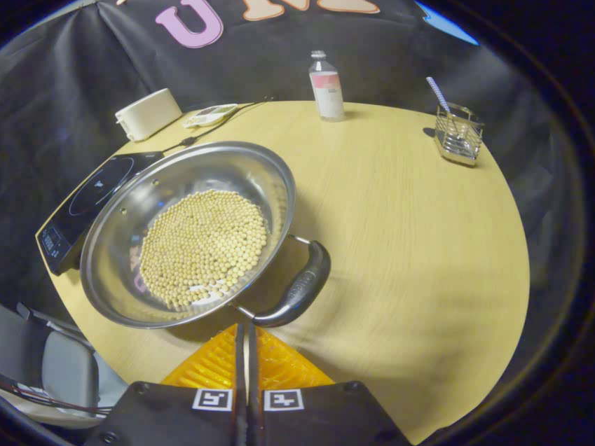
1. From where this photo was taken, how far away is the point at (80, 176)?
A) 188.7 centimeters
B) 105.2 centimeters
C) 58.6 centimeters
C)
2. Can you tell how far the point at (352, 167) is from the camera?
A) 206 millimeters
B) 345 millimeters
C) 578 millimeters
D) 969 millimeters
B)
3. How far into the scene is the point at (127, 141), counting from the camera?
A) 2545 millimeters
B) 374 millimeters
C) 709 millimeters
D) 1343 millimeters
C)
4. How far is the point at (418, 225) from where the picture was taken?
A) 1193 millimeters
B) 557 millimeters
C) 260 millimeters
C)
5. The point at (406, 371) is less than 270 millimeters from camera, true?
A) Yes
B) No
A)
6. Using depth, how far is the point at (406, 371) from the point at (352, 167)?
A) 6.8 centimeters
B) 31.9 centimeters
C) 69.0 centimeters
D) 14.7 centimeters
B)
